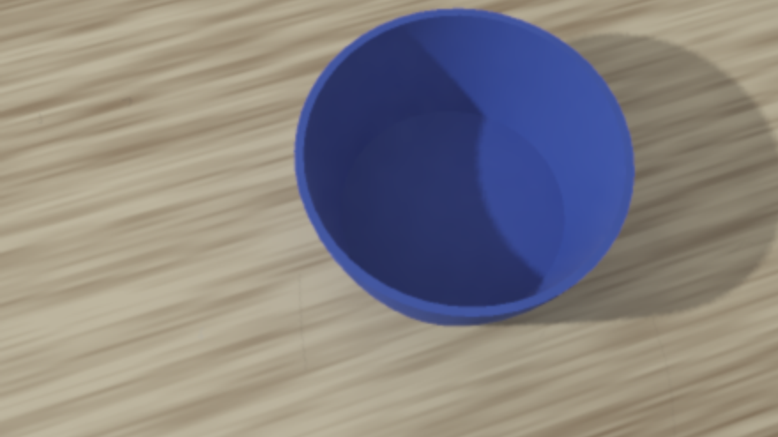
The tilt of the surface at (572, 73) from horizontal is 79 deg.
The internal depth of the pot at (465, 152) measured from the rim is 0.047 meters.
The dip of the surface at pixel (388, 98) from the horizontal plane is 73 deg.
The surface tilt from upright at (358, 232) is 90 deg.
